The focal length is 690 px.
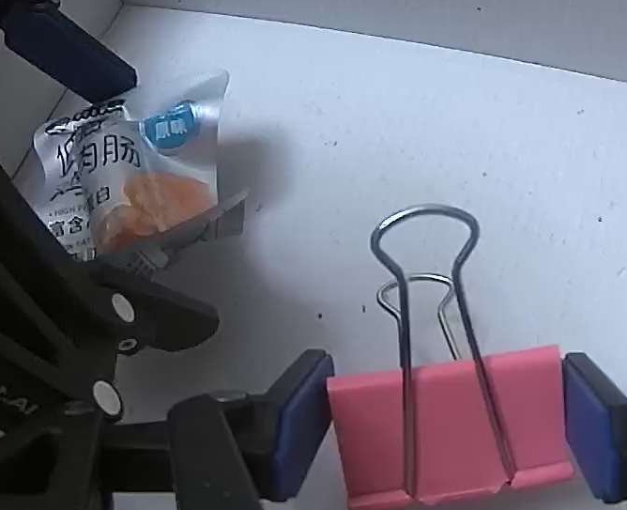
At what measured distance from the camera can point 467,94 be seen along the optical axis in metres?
0.241

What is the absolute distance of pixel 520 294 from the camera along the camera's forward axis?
7.98 inches

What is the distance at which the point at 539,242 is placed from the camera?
8.23 inches

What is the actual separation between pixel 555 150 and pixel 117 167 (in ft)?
0.461

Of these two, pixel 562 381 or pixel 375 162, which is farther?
pixel 375 162

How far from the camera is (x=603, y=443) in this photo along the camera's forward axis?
0.099 metres

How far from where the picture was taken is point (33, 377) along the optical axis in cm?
11.2

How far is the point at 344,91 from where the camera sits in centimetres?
25.2

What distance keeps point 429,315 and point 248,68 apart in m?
0.124

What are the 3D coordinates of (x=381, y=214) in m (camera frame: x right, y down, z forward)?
(0.022, -0.013, 0.225)

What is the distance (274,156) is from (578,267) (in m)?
0.110

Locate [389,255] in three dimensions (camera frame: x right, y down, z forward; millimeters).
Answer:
(23, 0, 216)

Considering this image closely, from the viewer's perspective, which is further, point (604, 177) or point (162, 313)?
point (604, 177)

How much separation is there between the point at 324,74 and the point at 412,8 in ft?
0.136

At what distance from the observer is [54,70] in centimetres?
20.9

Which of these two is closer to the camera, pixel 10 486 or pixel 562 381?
pixel 10 486

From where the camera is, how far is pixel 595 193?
0.213 meters

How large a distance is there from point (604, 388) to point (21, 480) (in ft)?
0.297

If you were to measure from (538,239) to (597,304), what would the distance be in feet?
0.093

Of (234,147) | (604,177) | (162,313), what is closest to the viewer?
(162,313)

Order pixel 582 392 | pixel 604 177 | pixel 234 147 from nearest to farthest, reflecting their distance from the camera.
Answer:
pixel 582 392, pixel 604 177, pixel 234 147

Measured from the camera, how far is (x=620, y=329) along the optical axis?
191 mm

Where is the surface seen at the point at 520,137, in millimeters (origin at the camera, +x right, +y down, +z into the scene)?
(70, -40, 229)
